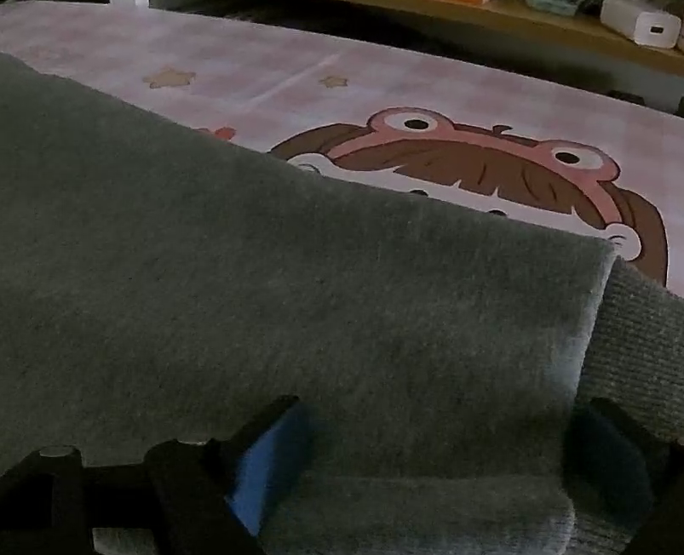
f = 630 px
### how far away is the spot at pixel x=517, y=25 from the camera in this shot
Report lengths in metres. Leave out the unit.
0.449

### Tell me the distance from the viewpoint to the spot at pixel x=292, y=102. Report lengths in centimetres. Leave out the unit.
37.0

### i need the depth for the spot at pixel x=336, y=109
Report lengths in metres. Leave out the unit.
0.362

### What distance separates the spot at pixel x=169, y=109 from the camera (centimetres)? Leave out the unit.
35.5

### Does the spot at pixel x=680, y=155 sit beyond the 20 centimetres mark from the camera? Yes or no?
Yes.

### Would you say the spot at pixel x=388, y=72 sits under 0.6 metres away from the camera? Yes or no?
Yes.

